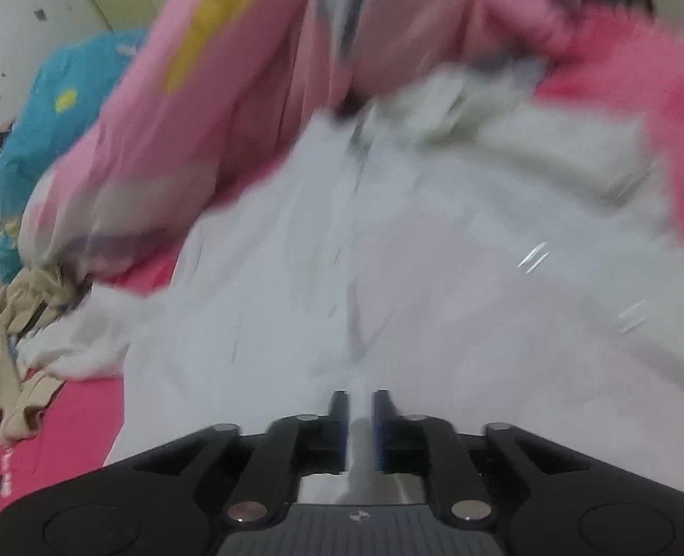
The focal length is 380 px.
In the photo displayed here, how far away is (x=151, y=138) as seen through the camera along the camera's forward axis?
1.241ft

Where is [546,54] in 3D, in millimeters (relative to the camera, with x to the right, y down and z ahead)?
(237, -275, 356)

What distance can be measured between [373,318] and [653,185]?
19.4 cm

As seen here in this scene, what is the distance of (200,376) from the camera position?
254mm

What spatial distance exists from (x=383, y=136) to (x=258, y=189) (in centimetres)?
15.0

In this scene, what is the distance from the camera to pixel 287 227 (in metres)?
0.343

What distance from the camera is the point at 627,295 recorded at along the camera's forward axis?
0.150 m

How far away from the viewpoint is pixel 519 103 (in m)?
0.310

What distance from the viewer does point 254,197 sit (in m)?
0.409

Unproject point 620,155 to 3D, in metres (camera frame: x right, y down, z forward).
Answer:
(0.165, -0.078, 0.179)

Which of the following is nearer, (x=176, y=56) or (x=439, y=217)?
(x=439, y=217)

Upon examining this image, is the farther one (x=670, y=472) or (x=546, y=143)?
(x=546, y=143)

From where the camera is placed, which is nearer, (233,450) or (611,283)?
(233,450)

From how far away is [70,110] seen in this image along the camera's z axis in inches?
23.10

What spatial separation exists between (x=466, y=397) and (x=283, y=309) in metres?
0.146

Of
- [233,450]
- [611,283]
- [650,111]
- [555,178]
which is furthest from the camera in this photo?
[650,111]

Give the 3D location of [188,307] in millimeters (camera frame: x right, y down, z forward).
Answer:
(-139, 25, 327)

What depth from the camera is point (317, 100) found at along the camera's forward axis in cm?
45.1

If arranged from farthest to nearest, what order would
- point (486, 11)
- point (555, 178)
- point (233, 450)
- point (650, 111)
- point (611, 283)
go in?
point (486, 11) > point (650, 111) > point (555, 178) > point (611, 283) > point (233, 450)

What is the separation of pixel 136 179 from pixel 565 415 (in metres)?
0.457

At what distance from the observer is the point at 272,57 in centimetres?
45.1

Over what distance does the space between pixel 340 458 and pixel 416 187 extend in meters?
0.256

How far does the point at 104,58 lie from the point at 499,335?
0.937m
